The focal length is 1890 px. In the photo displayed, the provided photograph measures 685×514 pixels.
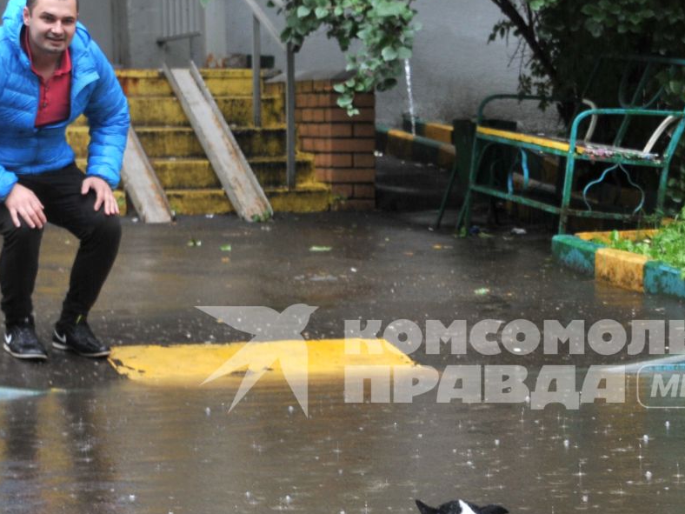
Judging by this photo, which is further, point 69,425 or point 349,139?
point 349,139

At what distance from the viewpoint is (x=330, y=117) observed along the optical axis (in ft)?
52.7

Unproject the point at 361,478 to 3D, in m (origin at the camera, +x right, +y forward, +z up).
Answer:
(0.07, 6.83, -0.80)

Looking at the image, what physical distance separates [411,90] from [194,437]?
12208mm

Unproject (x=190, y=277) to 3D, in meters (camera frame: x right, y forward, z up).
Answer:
(-0.95, 12.07, -0.13)

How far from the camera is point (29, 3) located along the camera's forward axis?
30.4 ft

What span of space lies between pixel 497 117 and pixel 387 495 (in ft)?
34.3

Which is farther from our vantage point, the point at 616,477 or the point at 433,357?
the point at 433,357

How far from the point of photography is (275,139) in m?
16.2

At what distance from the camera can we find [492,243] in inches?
544

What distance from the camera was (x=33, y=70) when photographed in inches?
369

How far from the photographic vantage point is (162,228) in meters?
14.5

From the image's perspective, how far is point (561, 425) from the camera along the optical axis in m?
7.75

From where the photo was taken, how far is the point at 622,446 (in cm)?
730

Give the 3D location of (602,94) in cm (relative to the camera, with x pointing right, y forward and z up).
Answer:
(196, 1418, 123)

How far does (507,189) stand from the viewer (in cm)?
1464

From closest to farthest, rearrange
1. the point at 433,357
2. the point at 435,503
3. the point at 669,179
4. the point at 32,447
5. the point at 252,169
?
the point at 435,503 → the point at 32,447 → the point at 433,357 → the point at 669,179 → the point at 252,169

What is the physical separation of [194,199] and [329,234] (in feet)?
5.11

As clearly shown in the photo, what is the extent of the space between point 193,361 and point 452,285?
263cm

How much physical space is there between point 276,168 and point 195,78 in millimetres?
1184

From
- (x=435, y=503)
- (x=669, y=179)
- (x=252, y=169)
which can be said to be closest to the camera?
(x=435, y=503)

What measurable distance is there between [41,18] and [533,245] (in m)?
5.35

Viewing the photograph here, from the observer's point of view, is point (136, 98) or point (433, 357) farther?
point (136, 98)
